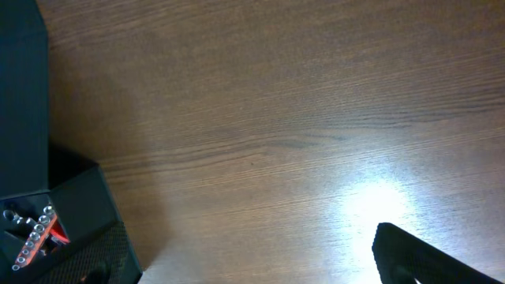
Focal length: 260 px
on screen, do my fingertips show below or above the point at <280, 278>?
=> above
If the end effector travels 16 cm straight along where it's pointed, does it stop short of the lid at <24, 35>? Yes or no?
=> yes
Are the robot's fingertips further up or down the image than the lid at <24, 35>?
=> down
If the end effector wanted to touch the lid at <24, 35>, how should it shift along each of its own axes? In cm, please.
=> left: 25.9 cm, then up: 6.1 cm, then forward: 24.0 cm
